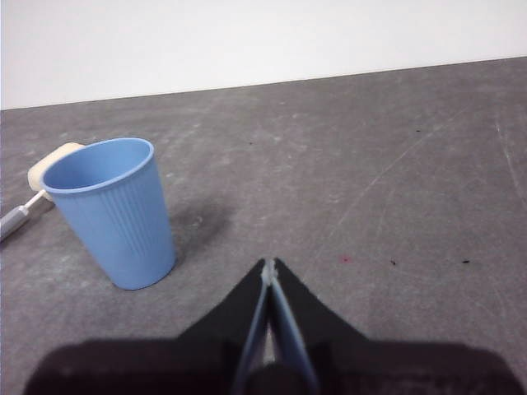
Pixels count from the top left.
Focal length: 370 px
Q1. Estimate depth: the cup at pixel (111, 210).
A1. I'd say 26.0cm.

